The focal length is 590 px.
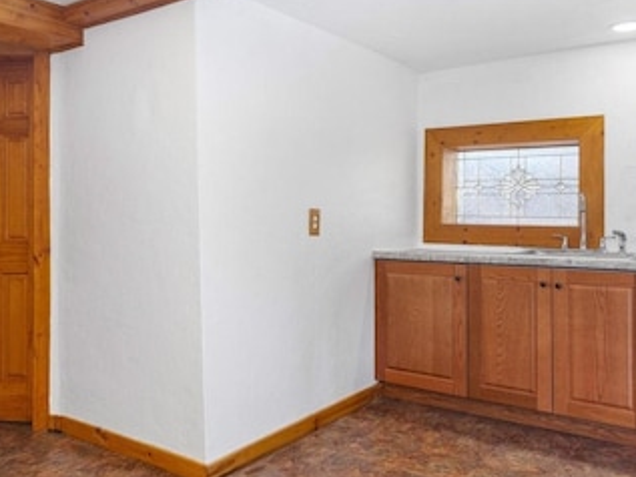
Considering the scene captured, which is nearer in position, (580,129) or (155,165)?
(155,165)

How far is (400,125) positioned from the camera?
13.5 feet

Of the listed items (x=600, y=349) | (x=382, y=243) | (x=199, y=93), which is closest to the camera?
(x=199, y=93)

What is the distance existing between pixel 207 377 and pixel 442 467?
1.20m

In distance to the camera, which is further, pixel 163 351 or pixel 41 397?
pixel 41 397

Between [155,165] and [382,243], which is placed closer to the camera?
[155,165]

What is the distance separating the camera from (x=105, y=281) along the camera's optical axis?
3092 mm

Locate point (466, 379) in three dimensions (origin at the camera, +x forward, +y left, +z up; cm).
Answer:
(359, -89, -84)

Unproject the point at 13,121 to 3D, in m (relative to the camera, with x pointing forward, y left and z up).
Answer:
(3.43, 1.80, 0.70)

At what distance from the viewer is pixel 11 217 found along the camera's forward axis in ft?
11.4

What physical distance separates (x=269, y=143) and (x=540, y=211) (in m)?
2.00

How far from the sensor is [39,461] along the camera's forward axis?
9.73 feet

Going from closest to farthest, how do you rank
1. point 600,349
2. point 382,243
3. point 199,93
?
point 199,93, point 600,349, point 382,243

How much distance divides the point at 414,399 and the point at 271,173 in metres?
1.81

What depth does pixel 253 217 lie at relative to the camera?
293 cm

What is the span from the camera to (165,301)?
282 centimetres

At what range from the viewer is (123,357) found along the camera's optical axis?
3.03m

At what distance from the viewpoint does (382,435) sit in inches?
129

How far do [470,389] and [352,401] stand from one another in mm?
714

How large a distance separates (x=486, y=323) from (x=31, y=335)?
2.66 metres

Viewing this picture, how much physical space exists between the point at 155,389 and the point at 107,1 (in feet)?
6.31

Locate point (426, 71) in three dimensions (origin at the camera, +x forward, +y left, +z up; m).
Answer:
(4.23, -0.79, 1.23)

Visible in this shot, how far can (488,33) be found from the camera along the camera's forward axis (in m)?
3.38
